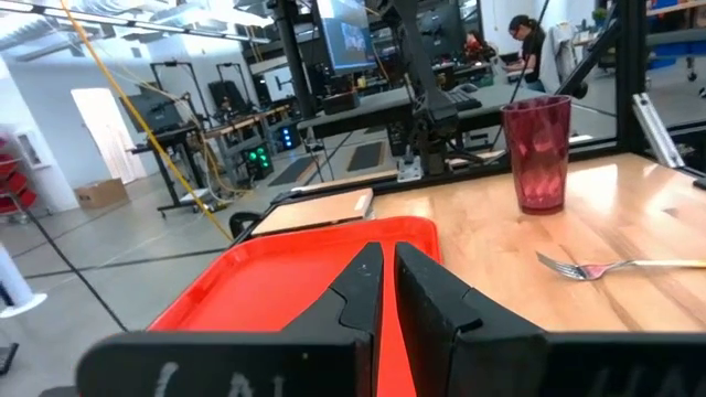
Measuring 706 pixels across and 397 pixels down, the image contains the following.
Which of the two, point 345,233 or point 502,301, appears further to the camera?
point 345,233

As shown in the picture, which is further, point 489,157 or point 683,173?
point 489,157

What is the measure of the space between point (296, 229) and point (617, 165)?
0.589m

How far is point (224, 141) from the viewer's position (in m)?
4.644

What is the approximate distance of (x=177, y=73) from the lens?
5219 mm

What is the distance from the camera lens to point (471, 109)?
3.690 ft

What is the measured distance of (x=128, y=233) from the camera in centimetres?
423.8

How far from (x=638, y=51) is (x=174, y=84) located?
18.732 feet

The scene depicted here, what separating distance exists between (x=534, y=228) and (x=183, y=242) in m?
3.587

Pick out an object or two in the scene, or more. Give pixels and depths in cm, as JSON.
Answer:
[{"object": "fork", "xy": [592, 271], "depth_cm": 37.9}, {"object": "cup", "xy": [537, 152], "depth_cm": 50.1}]

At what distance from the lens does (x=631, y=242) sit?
1.357ft

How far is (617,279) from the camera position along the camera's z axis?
36.0 cm

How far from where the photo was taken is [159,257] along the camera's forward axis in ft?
10.670

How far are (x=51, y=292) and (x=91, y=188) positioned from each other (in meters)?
2.860

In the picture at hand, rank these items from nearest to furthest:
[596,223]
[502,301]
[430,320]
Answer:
[430,320] → [502,301] → [596,223]

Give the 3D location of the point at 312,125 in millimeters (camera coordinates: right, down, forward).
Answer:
(-143, -256, 1189)

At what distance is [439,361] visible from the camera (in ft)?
0.220

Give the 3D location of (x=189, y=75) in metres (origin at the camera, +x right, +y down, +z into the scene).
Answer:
(-2.513, -1.907, 5.348)
